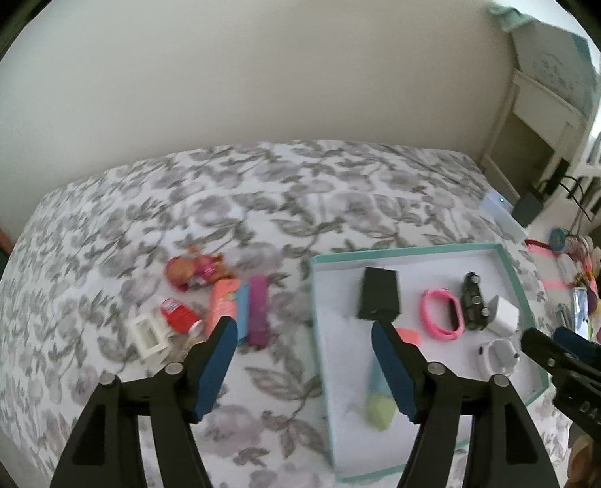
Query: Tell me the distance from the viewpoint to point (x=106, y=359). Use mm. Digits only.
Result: 203
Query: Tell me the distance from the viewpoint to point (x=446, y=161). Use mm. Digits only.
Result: 440
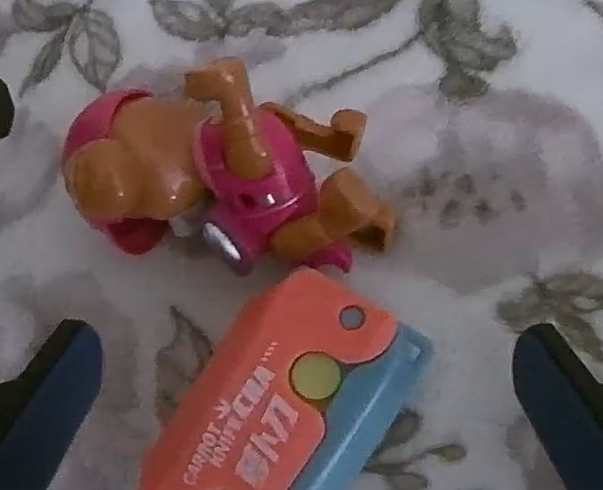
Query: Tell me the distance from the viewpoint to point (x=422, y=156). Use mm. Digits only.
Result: 140
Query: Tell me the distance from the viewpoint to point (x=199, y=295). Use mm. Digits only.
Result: 143
